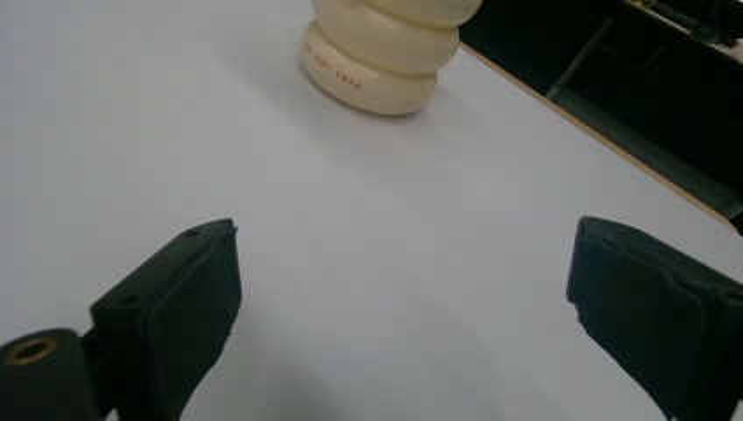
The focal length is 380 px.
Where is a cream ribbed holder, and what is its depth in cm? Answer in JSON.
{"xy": [381, 42], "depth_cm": 22.5}
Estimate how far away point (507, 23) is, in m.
1.85
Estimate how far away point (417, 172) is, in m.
0.24
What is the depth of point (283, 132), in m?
0.22
